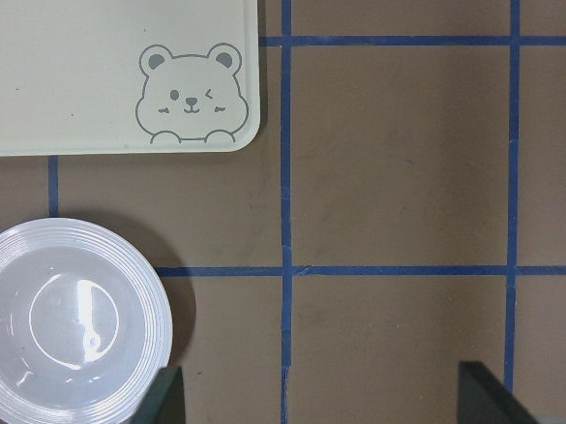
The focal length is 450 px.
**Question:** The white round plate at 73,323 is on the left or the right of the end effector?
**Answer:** Left.

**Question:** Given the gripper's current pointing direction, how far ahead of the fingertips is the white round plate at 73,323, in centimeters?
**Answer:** 30.7 centimeters.

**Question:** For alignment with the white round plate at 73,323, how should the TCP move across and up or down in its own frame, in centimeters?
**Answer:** Left: 23.7 centimeters, then down: 8.9 centimeters.

